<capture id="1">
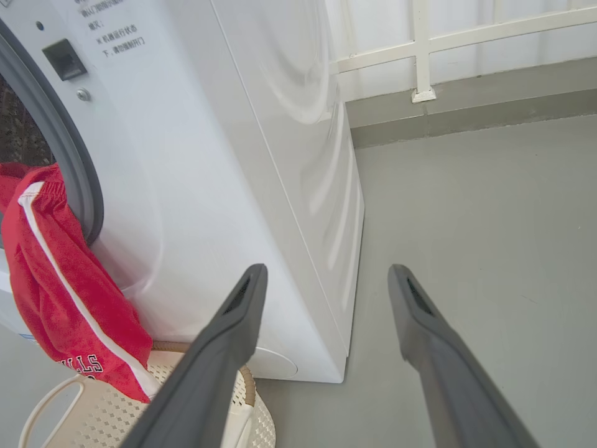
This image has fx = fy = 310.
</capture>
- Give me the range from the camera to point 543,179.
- About 26 inches.
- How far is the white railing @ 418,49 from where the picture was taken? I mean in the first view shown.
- About 37 inches.
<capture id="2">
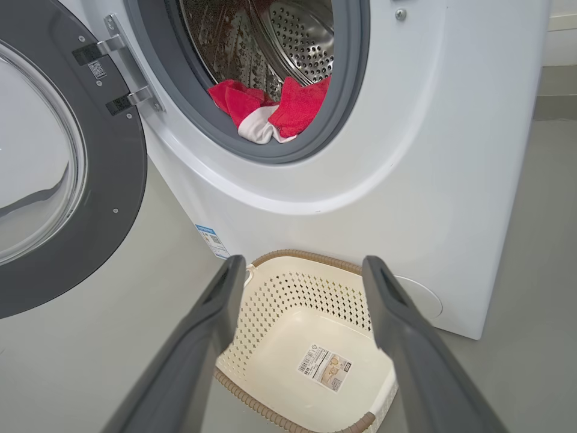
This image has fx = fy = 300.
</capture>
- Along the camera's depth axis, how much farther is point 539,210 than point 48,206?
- About 7 inches.
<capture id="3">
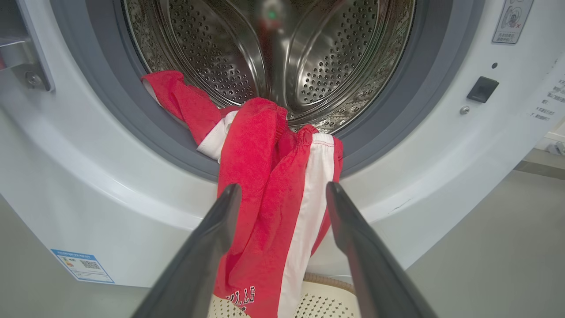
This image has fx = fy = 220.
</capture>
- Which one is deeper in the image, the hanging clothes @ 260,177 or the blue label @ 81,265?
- The blue label.
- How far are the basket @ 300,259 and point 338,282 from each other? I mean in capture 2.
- About 3 inches.
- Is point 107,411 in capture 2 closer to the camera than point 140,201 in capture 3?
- No.
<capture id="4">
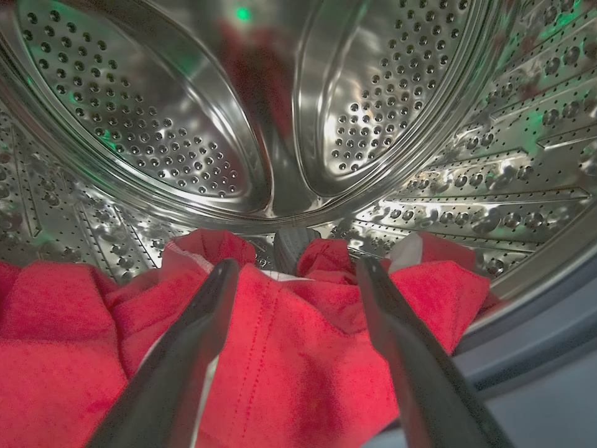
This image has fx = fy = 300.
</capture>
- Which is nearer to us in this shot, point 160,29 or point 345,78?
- Point 160,29.
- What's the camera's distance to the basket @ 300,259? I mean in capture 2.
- About 20 inches.
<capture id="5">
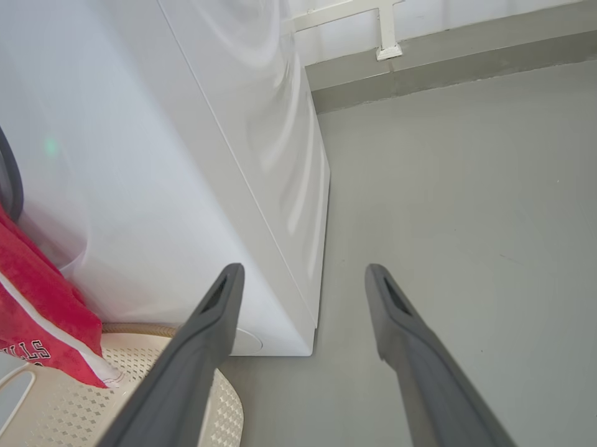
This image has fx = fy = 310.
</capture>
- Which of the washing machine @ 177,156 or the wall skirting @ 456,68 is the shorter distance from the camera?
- The washing machine.
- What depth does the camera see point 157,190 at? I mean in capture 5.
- About 9 inches.
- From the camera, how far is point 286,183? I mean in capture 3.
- About 9 inches.
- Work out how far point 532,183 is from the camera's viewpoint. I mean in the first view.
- About 26 inches.
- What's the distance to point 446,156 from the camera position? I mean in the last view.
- About 27 inches.
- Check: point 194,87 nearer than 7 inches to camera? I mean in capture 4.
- No.
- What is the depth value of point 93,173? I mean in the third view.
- About 9 inches.
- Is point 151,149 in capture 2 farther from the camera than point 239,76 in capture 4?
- Yes.
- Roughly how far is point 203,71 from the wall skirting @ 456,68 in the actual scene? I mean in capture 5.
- About 34 inches.
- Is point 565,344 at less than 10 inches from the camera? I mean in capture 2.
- No.
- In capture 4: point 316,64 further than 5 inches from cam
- Yes.
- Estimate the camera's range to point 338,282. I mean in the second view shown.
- About 19 inches.
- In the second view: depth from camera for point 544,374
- About 15 inches.
